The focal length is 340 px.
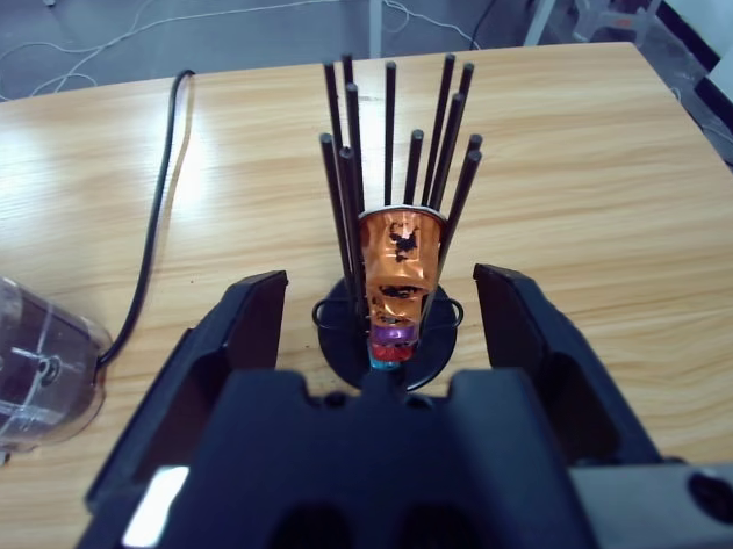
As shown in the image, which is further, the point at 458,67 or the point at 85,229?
the point at 458,67

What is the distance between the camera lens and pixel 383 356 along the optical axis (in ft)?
0.660

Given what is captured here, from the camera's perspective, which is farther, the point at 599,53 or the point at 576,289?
the point at 599,53

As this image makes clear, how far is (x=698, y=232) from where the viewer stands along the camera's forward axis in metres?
0.320

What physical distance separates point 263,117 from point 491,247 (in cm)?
29.1

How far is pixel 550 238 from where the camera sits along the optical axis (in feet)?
1.046

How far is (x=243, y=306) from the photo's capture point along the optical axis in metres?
0.092

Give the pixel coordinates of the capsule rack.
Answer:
[388,117]

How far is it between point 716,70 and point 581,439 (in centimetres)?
230.6

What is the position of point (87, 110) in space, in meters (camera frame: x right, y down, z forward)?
(-0.326, -0.192, 0.414)

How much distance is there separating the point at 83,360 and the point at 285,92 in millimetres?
346

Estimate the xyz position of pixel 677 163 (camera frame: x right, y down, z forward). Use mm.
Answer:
(338, -121, 363)

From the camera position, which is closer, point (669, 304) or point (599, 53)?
point (669, 304)

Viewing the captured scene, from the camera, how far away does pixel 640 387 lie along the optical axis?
0.253 m

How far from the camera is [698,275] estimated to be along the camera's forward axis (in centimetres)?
29.8

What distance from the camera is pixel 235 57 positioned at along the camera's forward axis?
5.751ft

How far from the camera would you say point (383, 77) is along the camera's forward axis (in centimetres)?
43.4

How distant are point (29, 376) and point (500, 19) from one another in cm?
249.0
